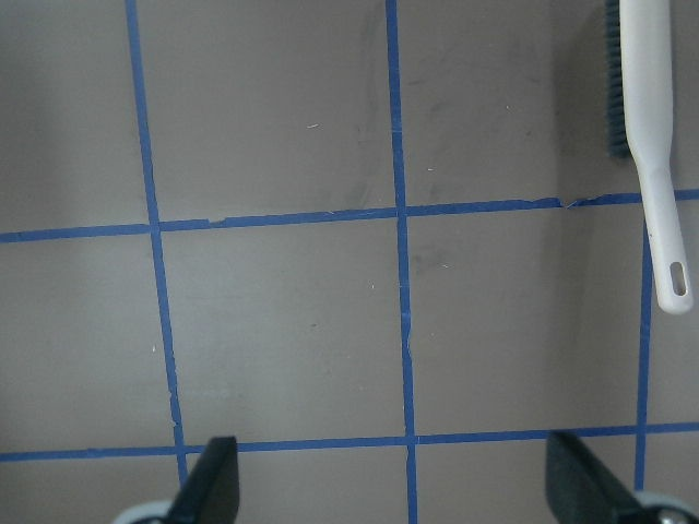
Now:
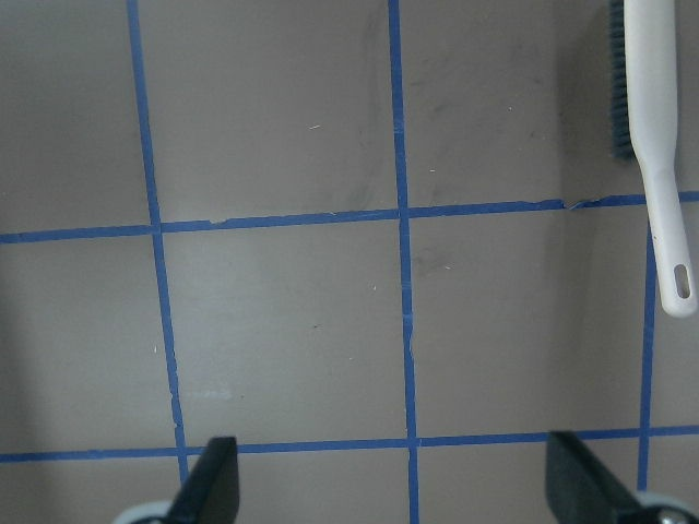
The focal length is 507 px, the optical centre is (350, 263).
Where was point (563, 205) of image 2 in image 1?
[559, 204]
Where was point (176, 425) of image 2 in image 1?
[175, 423]
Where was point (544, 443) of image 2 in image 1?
[543, 442]
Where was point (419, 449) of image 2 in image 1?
[418, 446]
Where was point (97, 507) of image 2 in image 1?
[96, 506]
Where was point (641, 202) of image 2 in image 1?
[637, 201]
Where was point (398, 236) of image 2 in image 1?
[396, 235]
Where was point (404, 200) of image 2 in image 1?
[402, 198]
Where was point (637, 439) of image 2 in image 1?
[634, 436]
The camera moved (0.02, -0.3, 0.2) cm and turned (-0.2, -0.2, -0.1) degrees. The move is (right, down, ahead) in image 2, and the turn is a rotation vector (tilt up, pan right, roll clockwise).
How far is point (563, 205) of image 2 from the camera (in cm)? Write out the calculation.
Match in image 1: (559, 204)
Lens distortion: small
Corrected for the turn = (559, 204) rotated by (0.2, 0.2, 0.1) degrees = (561, 202)
Disparity in y = 202 - 205 = -3 px, too small to triangulate
Depth ~ 48.3 cm
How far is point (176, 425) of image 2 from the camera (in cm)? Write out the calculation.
Match in image 1: (175, 423)
Lens distortion: small
Corrected for the turn = (175, 423) rotated by (0.2, 0.2, 0.1) degrees = (177, 421)
Disparity in y = 421 - 425 = -4 px, too small to triangulate
Depth ~ 53.3 cm
